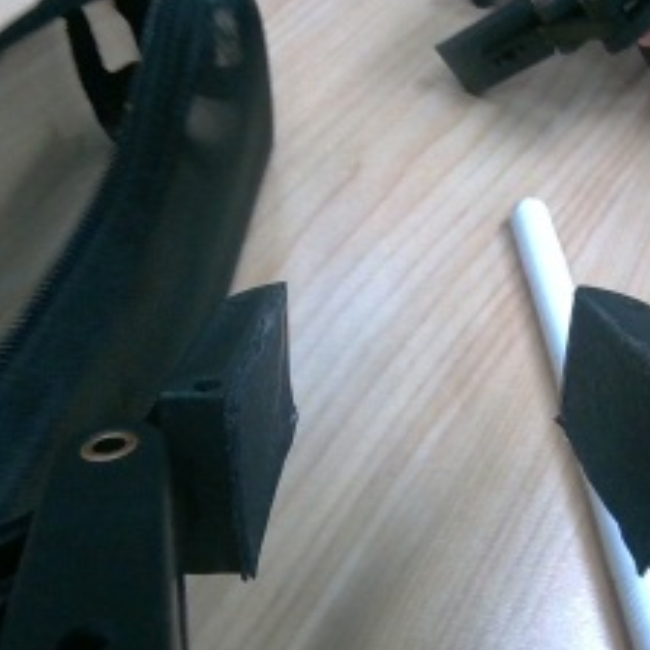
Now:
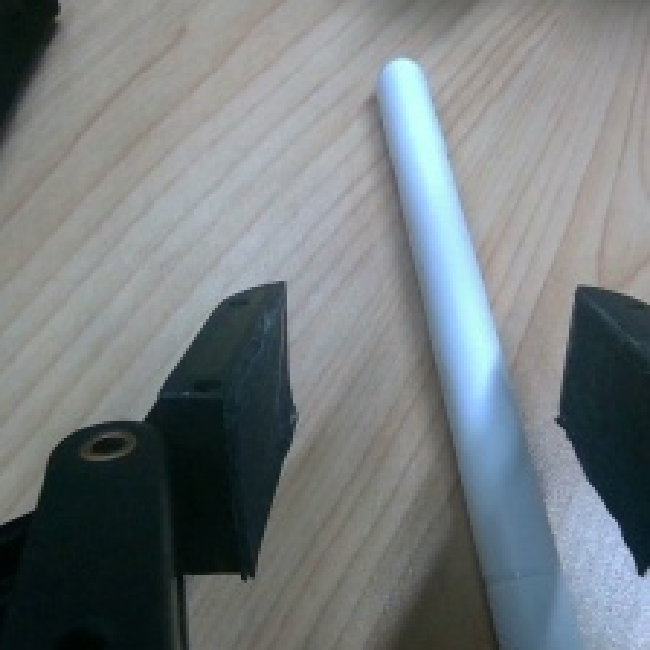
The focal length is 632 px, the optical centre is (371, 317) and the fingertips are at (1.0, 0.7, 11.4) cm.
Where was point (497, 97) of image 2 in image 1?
[598, 224]
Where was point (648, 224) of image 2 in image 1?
out of view
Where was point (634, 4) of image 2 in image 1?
out of view
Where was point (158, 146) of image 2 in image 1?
[351, 255]
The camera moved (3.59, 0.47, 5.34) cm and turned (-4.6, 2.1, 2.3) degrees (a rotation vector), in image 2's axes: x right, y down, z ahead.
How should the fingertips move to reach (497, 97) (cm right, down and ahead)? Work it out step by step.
Match in image 1: (598, 224)
Lens distortion: small
Without the rotation = (598, 224) rotated by (4.6, -2.1, -2.3) degrees = (571, 164)
Shift in x = 571 - 497 = 74 px
Pixels from centre = 571 - 371 = 200 px
Depth = (focal length · move right - pixels from centre · move ahead) / shift = (632 · 3.59 - 200 · 5.34) / 74 = (2268.88 - 1068) / 74 = 1200.88 / 74 = 16.2 cm
Right of the camera = (x - centre x) · depth / focal length = (497 - 371) · 16.2 / 632 = 3.2 cm
Down from the camera = (y - centre y) · depth / focal length = (97 - 317) · 16.2 / 632 = -5.6 cm
Offset = (right, down, depth) - fingertips = (3.2, -5.6, 16.2) - (1.0, 0.7, 11.4) = (2.2, -6.3, 4.8) cm
Would closing now pinch that exact spot? no
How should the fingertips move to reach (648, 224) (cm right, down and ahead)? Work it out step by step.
Match in image 1: out of view, so can't triangulate
Estimated depth ≈ 14.6 cm
Right of the camera = (x - centre x) · depth / focal length = (648 - 371) · 14.6 / 632 = 6.4 cm
Down from the camera = (y - centre y) · depth / focal length = (224 - 317) · 14.6 / 632 = -2.1 cm
Offset = (right, down, depth) - fingertips = (6.4, -2.1, 14.6) - (1.0, 0.7, 11.4) = (5.4, -2.8, 3.2) cm
Would closing now pinch that exact spot? no
